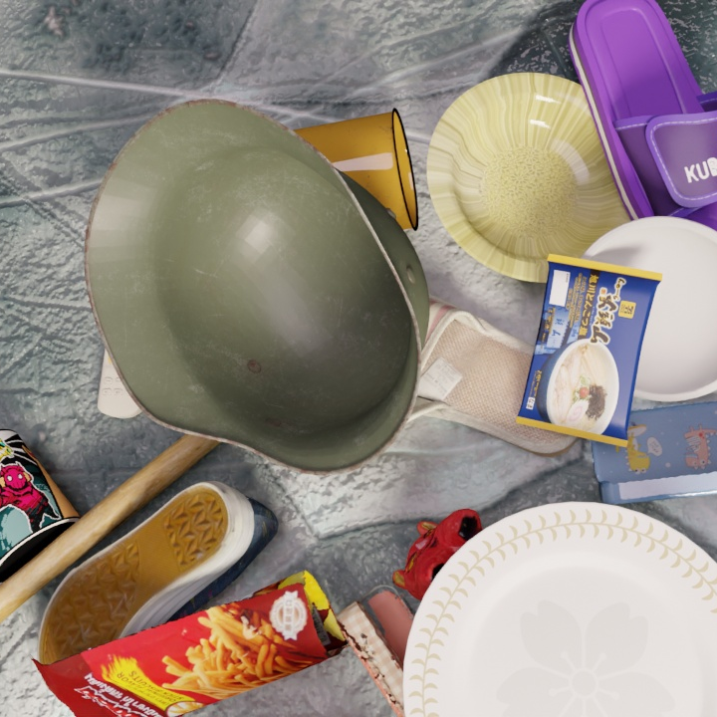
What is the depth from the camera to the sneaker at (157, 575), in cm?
72.5
